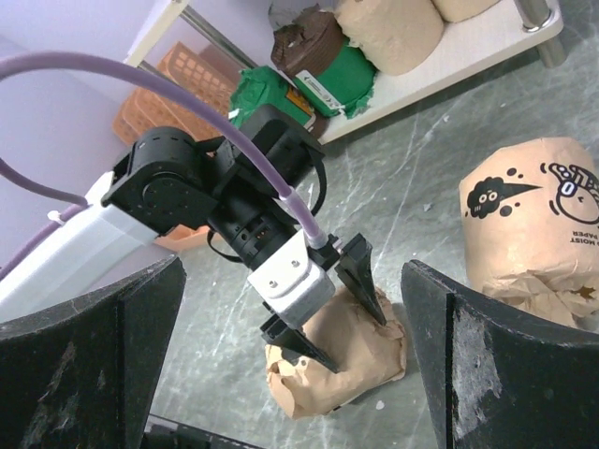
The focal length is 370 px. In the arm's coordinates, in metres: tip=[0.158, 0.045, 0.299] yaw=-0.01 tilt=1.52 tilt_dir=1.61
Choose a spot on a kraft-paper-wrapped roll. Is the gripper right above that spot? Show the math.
Kraft-paper-wrapped roll: pixel (396, 33)
Spot straight below the gripper: (536, 378)
Error right in the image ≈ 0.004 m
Error up in the image ≈ 0.404 m
Image right, in the arm's axes = (cos(yaw), sin(yaw)) = (cos(-0.01), sin(-0.01)) = (1.000, -0.010)
Image up, in the arm's axes = (-sin(yaw), cos(yaw)) = (0.010, 1.000)
Move = error right * image right + error up * image up = 0.004 * (1.000, -0.010) + 0.404 * (0.010, 1.000) = (0.008, 0.404) m
Target = tip + move = (0.158, 0.045) + (0.008, 0.404) = (0.166, 0.449) m
Length of the move = sqrt(0.008^2 + 0.404^2) = 0.404 m
Lined up (within 0.02 m)? 0.404 >= 0.02, so no
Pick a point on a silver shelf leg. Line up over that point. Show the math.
Silver shelf leg: pixel (547, 53)
Spot straight below the gripper: (536, 378)
Error right in the image ≈ 0.131 m
Error up in the image ≈ 0.332 m
Image right, in the arm's axes = (cos(yaw), sin(yaw)) = (cos(-0.01), sin(-0.01)) = (1.000, -0.010)
Image up, in the arm's axes = (-sin(yaw), cos(yaw)) = (0.010, 1.000)
Move = error right * image right + error up * image up = 0.131 * (1.000, -0.010) + 0.332 * (0.010, 1.000) = (0.134, 0.331) m
Target = tip + move = (0.158, 0.045) + (0.134, 0.331) = (0.292, 0.376) m
Length of the move = sqrt(0.134^2 + 0.331^2) = 0.357 m
Lined up before moving (within 0.02 m)? 0.357 >= 0.02, so no
